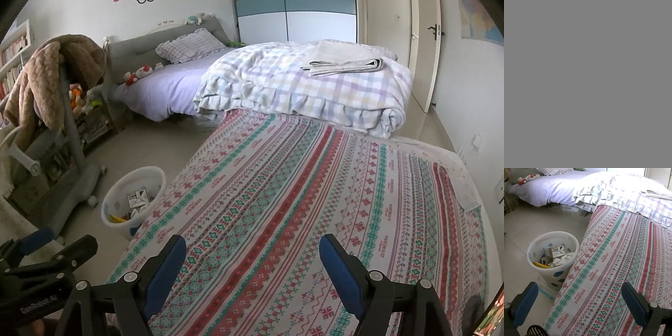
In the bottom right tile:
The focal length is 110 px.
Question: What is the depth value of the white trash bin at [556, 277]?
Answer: The depth is 32.9 cm.

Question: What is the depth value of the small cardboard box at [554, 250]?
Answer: The depth is 32.7 cm.

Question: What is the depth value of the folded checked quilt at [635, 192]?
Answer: The depth is 45.3 cm.

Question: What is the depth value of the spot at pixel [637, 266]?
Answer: The depth is 30.1 cm.

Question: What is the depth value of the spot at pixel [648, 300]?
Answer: The depth is 22.6 cm.

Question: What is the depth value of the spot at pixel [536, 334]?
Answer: The depth is 33.3 cm.

